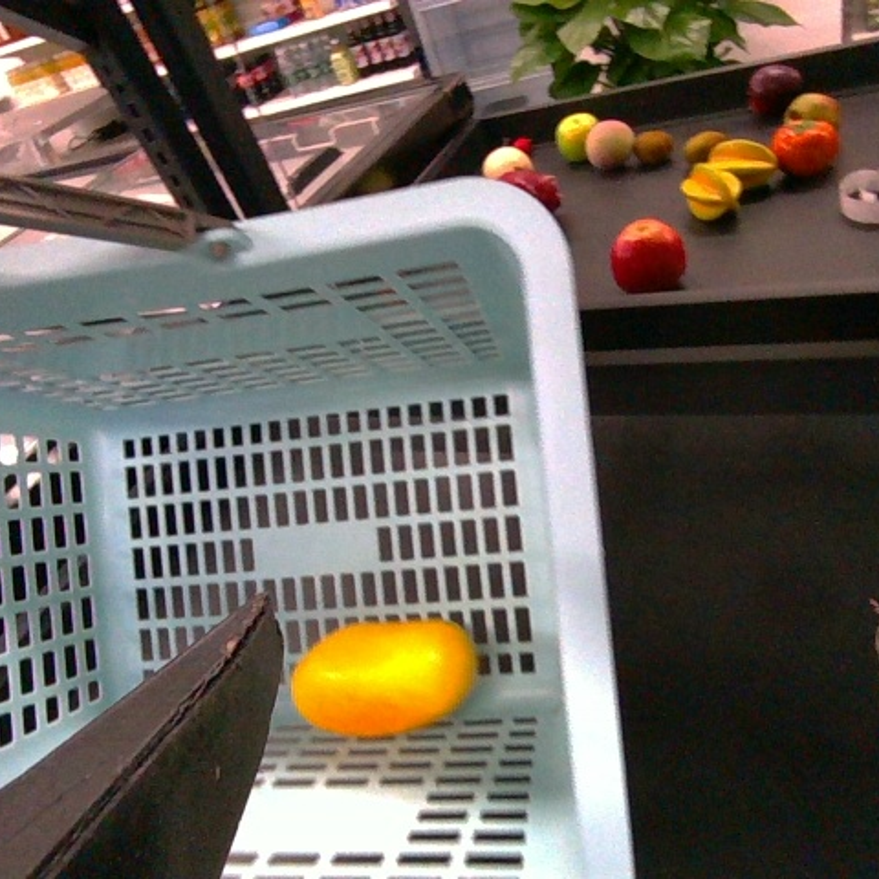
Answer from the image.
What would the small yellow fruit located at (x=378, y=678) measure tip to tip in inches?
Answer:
about 4.2 inches
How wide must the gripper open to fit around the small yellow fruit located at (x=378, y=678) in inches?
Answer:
about 2.4 inches
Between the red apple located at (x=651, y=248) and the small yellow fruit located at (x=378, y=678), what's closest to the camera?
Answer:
the small yellow fruit
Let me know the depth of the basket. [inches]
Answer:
about 18.1 inches
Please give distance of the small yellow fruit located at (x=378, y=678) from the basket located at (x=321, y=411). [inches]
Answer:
about 6.6 inches
